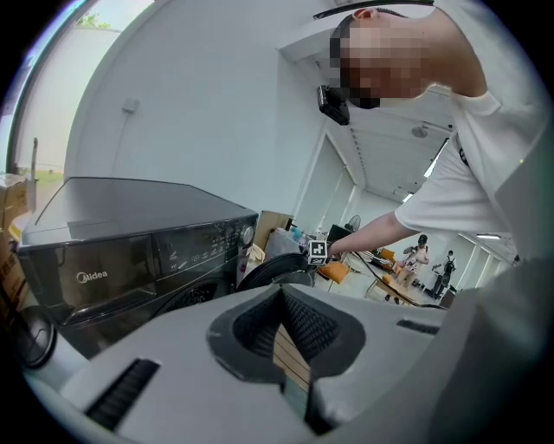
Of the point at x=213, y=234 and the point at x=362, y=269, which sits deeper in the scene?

The point at x=362, y=269

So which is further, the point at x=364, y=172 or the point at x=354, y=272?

The point at x=364, y=172

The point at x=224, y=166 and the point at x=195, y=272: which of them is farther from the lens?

The point at x=224, y=166

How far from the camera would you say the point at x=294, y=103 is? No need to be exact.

Approx. 119 cm

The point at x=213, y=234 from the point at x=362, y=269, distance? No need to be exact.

Approx. 432 cm

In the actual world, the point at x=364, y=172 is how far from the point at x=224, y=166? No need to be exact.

Approx. 450 cm

